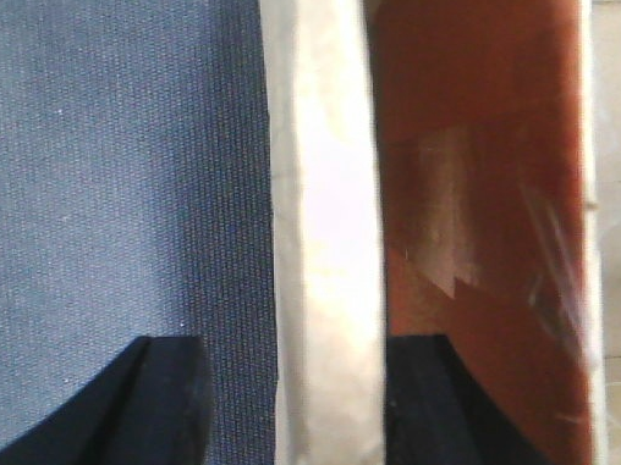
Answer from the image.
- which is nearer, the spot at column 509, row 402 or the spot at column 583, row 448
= spot at column 583, row 448
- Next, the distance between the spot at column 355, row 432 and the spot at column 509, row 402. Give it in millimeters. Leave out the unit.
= 65
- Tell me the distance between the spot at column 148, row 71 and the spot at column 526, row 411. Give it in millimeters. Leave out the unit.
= 197
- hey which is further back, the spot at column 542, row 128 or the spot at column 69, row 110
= spot at column 69, row 110
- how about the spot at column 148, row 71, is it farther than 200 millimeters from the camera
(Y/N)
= Y
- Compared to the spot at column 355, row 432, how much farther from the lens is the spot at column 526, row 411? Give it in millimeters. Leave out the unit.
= 44
